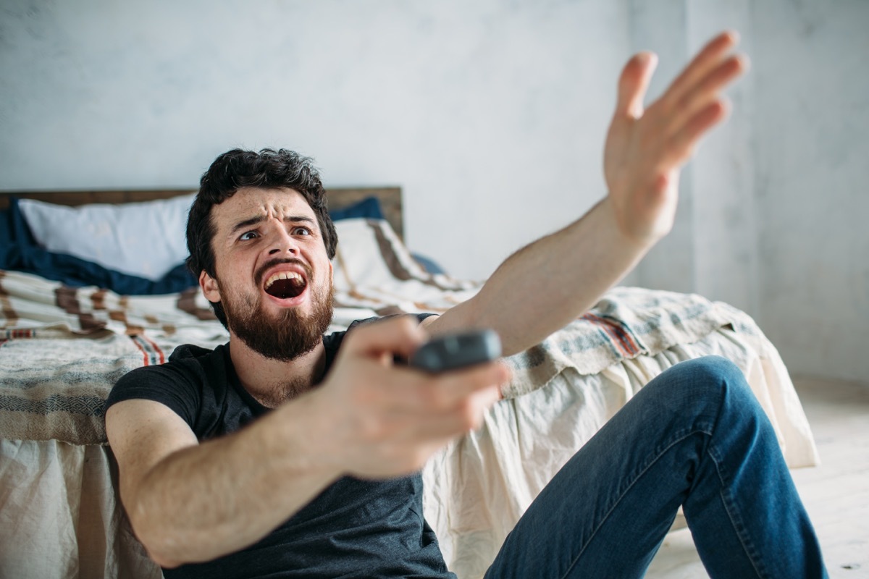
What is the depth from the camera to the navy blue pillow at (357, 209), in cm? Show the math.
Opposite edges: (329, 211), (381, 209)
Actual size parallel to the image plane: about 23.1 cm
Size in pixels = sqrt((381 - 329)^2 + (211 - 209)^2) = 52 px
Focal length: about 720 px
Depth = focal length * actual size / size in pixels = 720 * 23.1 / 52 = 319.8 cm
